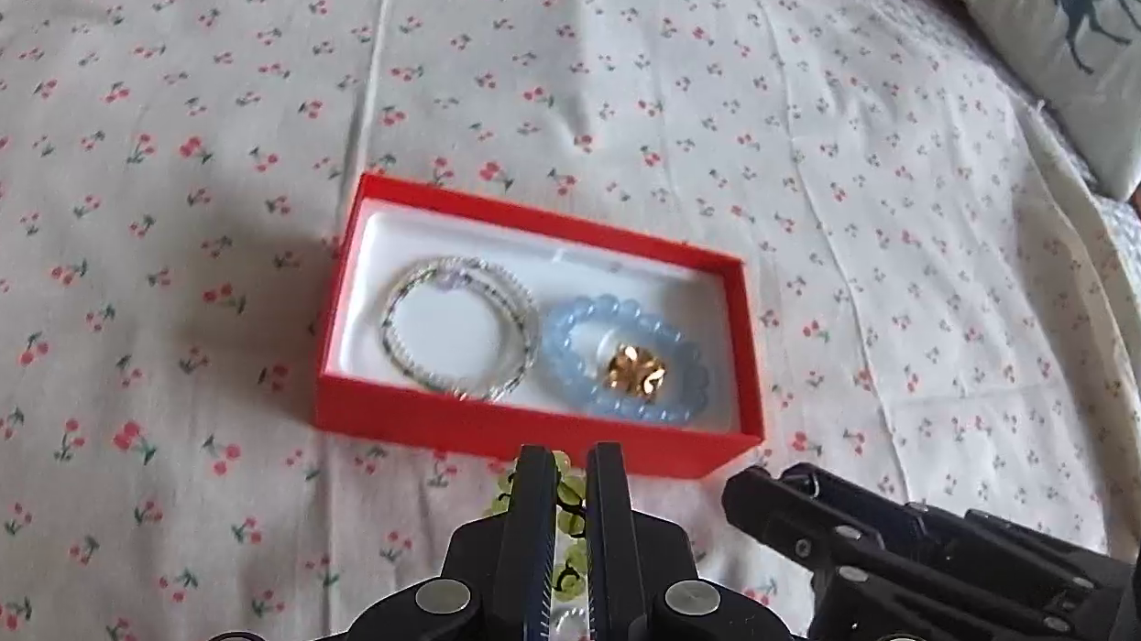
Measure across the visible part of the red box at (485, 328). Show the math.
Physical span ≈ 18.2 cm
Edges: (330, 298), (760, 383)
Span in the image = √((760 - 330)² + (383 - 298)²) = 438 px
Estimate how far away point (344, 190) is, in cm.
31.9
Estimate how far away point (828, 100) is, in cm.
50.1
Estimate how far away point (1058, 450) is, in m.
0.388
